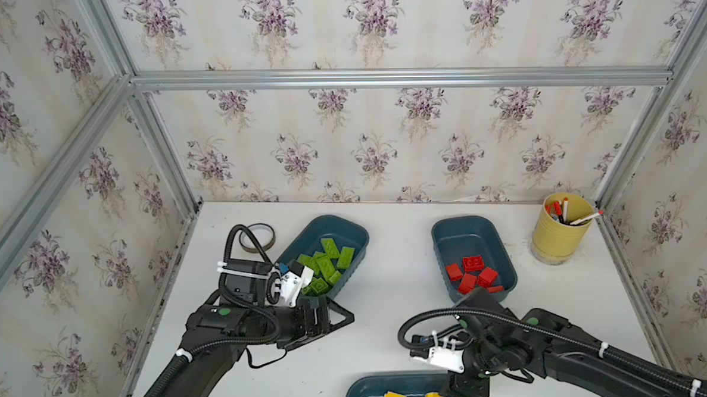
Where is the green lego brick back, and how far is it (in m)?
(329, 244), 1.122 m
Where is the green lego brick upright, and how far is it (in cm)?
(343, 259), 109.5 cm
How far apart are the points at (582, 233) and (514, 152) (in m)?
0.29
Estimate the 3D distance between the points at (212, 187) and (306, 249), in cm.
35.4
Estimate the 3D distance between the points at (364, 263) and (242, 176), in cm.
42.4
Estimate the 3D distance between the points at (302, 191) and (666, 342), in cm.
99.9
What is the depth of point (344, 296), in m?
1.05
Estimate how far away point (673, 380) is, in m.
0.47
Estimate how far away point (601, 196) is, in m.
1.27
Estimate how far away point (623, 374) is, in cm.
49.5
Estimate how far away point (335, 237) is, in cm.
113.7
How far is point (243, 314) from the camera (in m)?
0.60
